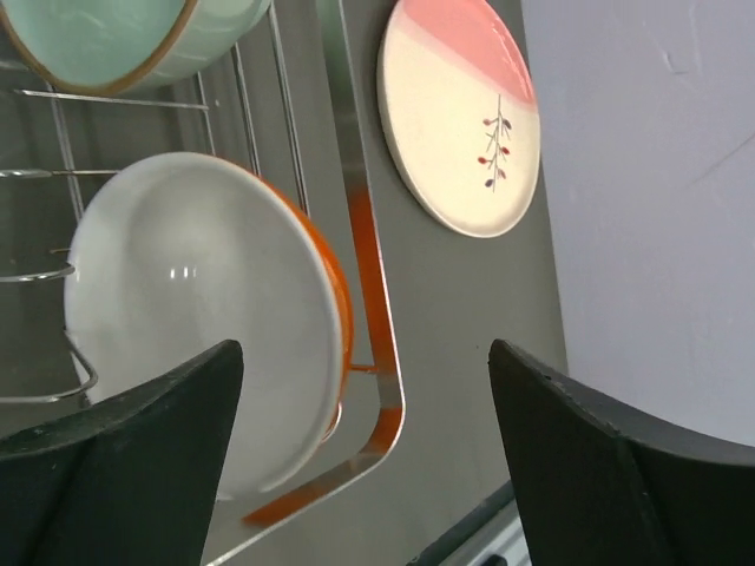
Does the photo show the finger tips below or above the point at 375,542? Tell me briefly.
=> In the photo, the finger tips are above the point at 375,542.
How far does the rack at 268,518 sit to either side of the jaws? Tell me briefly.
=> Something like 3.4 centimeters to the left.
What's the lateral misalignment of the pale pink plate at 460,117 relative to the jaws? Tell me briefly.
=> Should be 7.4 centimeters to the right.
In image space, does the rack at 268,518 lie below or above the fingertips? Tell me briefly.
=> In the photo, the rack at 268,518 is below the fingertips.
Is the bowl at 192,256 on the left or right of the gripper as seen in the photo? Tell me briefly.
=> The answer is left.
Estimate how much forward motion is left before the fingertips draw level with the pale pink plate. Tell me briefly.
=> The pale pink plate: 27.5 centimeters.
